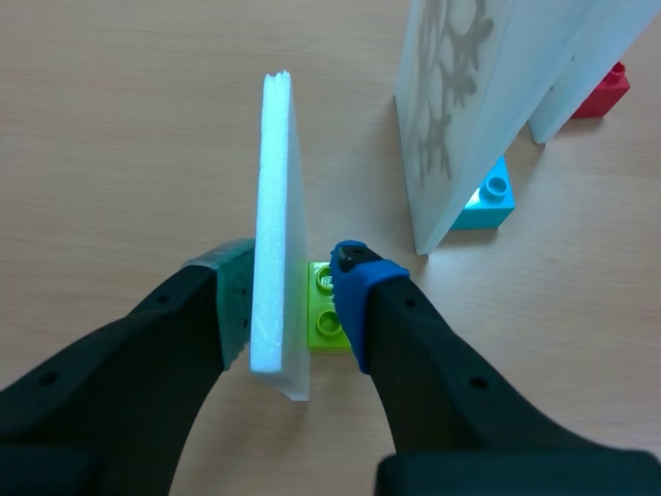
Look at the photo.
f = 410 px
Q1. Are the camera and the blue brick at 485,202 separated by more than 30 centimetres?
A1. nope

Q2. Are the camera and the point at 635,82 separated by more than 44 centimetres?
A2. nope

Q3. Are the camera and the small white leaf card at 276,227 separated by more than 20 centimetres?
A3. nope

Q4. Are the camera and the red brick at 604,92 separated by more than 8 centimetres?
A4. yep

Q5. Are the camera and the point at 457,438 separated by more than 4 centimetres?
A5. yep

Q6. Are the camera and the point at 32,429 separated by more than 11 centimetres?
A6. nope

